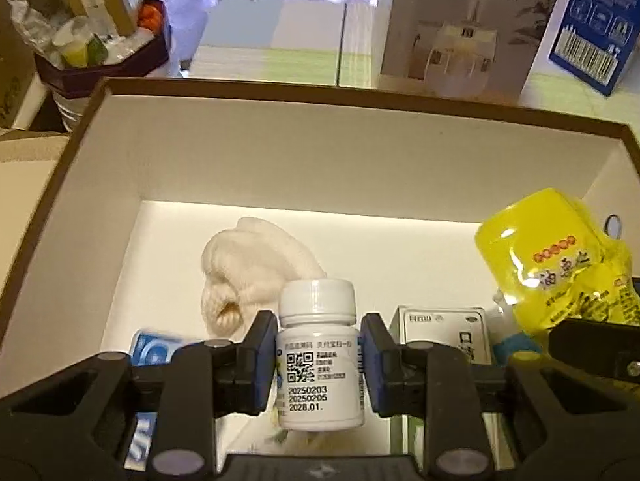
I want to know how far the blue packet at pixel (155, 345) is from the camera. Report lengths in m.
0.24 meters

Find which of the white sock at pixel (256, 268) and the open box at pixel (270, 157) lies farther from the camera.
The open box

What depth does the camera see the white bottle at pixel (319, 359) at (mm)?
119 millimeters

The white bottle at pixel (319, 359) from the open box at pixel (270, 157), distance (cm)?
19 centimeters

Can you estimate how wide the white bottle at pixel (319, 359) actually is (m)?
0.02 meters

